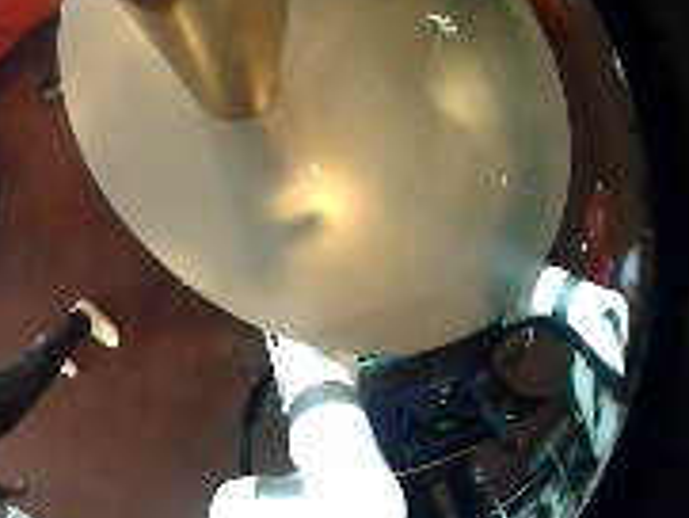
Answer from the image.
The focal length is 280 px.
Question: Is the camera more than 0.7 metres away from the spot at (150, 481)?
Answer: Yes.

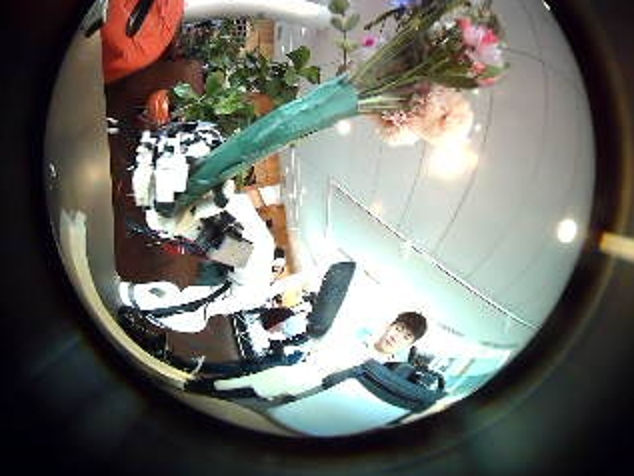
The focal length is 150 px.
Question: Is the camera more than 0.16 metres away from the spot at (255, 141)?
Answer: No.

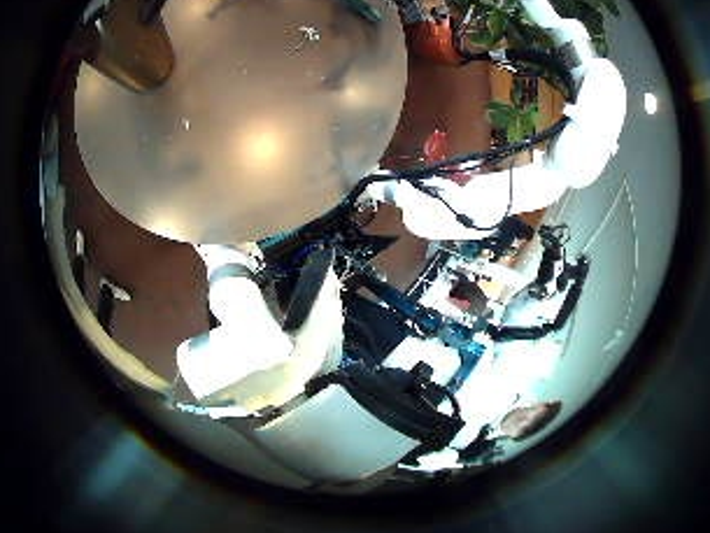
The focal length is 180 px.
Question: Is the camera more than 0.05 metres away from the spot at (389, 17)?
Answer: Yes.

